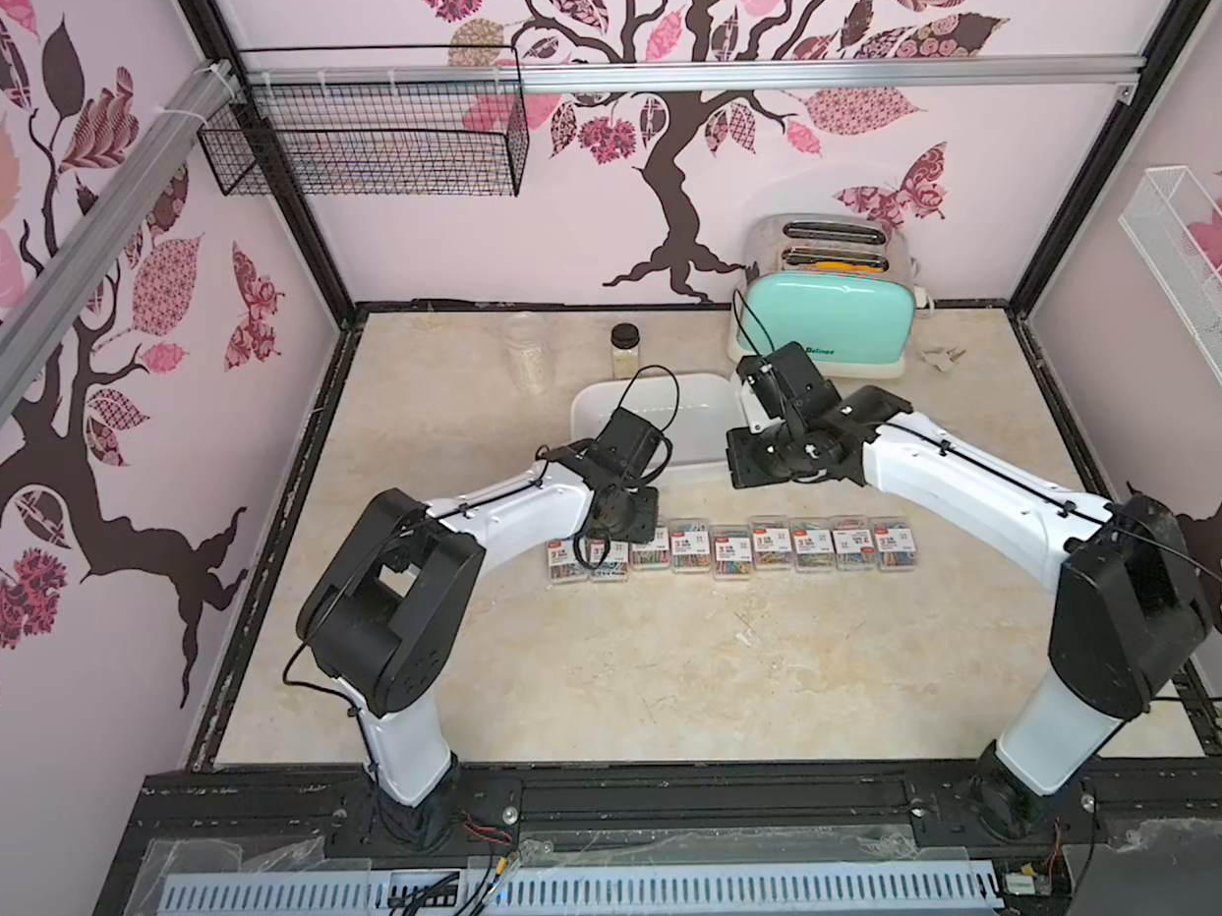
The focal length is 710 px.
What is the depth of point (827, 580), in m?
0.925
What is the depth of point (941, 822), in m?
0.741
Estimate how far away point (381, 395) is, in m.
1.131
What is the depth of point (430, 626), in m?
0.478
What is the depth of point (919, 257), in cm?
119.6
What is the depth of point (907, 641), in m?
0.874
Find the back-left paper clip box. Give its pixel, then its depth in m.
(653, 554), 0.930 m
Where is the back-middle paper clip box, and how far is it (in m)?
(854, 541), 0.932 m
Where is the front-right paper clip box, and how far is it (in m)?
(897, 548), 0.925 m
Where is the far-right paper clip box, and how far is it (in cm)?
(772, 535), 93.6 cm
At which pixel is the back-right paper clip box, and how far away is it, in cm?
(813, 538), 93.5 cm
